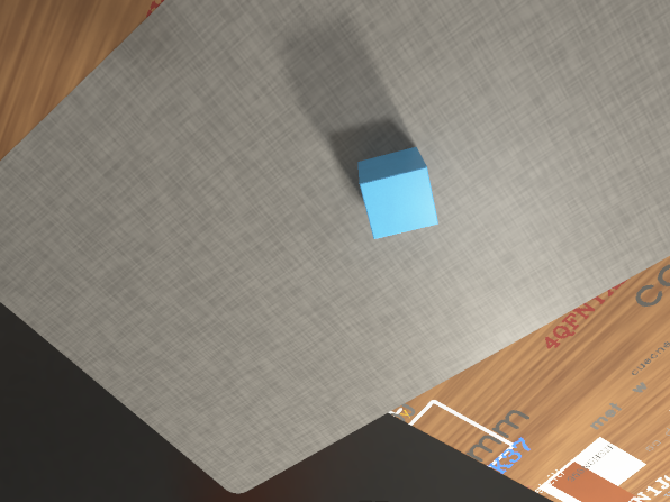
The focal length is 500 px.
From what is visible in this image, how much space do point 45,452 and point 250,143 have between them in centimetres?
129.0

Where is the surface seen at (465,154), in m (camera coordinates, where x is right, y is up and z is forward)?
(0.082, 0.060, 0.315)

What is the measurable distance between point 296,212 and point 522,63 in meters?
0.163

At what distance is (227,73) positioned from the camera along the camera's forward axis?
298 mm

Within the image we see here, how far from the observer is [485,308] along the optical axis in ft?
1.184

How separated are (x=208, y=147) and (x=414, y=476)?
1.177 metres

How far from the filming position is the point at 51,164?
323 millimetres

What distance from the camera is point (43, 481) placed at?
4.270ft

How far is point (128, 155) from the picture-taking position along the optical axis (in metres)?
0.320

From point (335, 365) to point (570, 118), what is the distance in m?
0.234

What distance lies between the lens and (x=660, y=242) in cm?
33.6

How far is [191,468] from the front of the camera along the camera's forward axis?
1271mm

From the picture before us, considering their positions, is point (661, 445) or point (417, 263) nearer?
point (417, 263)

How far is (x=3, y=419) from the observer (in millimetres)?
1214

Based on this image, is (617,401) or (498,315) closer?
(498,315)

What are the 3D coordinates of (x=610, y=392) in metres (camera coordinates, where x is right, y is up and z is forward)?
(0.215, -0.111, 0.391)

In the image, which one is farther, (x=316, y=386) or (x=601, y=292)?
(x=316, y=386)
